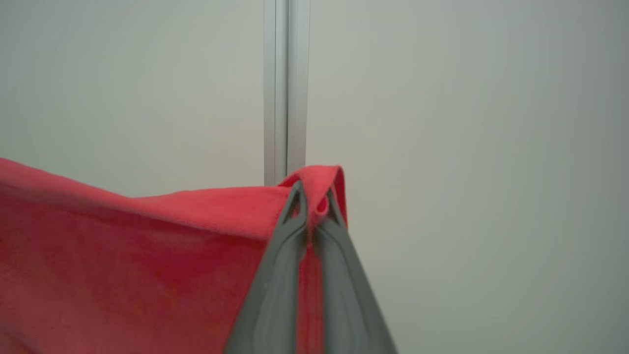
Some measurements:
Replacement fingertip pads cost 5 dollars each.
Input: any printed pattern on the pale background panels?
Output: No, they look plain with no printed pattern.
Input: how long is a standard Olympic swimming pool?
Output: 50 metres.
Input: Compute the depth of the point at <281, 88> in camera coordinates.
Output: 38 centimetres
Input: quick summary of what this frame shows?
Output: A grey two-fingered gripper is pinching a red cloth in front of pale panels with a vertical metallic strip between them.
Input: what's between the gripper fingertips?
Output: A fold of red cloth.
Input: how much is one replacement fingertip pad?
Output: One replacement fingertip pad costs 5 dollars.
